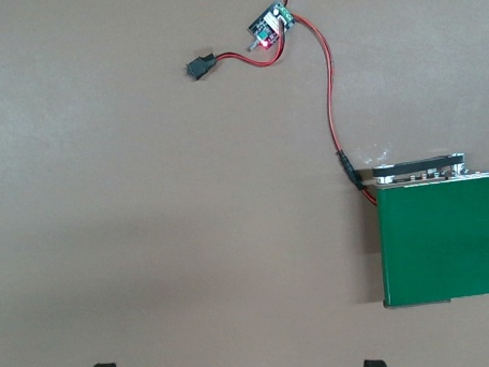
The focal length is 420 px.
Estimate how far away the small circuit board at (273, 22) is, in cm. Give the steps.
True size ≈ 6.4 cm
Edge pixels: (249, 46), (288, 9)
Apparent size = √((288 - 249)² + (46 - 9)²) = 54 px
Depth = focal length × true size / apparent size = 420 × 6.4 / 54 = 49.8 cm
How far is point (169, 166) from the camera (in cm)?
55.0
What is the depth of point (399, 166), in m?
0.492
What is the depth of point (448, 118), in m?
0.543
